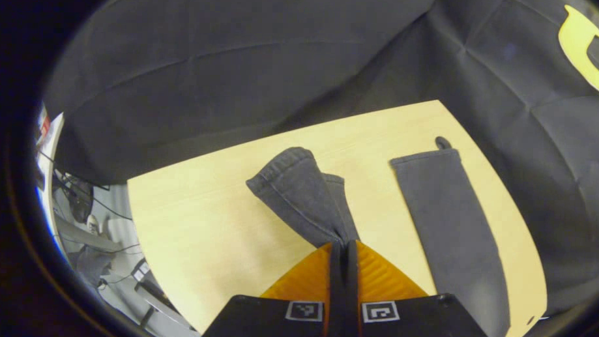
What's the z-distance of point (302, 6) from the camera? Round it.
about 0.52 metres
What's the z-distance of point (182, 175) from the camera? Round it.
about 0.32 metres
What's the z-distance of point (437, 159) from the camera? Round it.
about 0.40 metres
